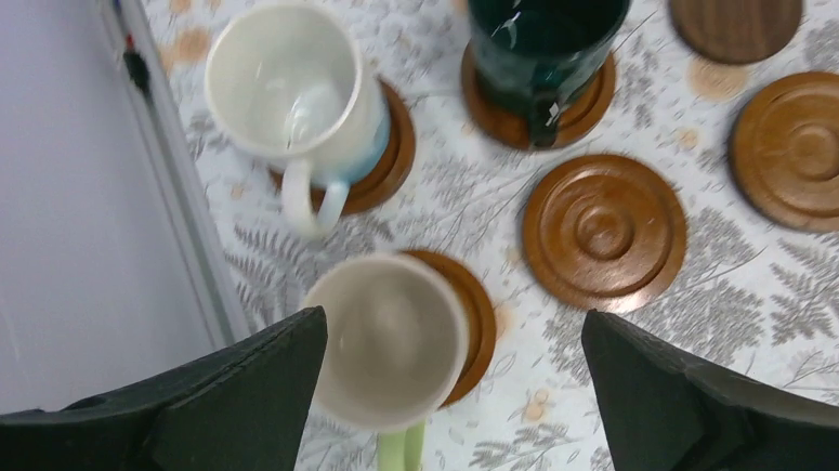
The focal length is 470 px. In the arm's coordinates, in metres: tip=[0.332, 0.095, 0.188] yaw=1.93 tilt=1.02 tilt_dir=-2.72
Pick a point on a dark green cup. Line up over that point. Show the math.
Dark green cup: pixel (540, 38)
Where the gripper would land: (469, 325)
Offset right in the picture: about 0.041 m
Offset up in the picture: about 0.193 m
Picture right, in the arm's axes = (cos(yaw), sin(yaw)) = (cos(1.93), sin(1.93)) = (-0.352, 0.936)
Picture up, in the arm's axes = (-sin(yaw), cos(yaw)) = (-0.936, -0.352)
Move = offset right * picture right + offset up * picture up = 0.041 * (-0.352, 0.936) + 0.193 * (-0.936, -0.352) = (-0.195, -0.030) m
Goal = tip + move = (0.332, 0.095) + (-0.195, -0.030) = (0.137, 0.065) m
Length of the move = sqrt((-0.195)^2 + (-0.030)^2) = 0.197 m
Lined up before the move (within 0.02 m)? 0.197 >= 0.02, so no
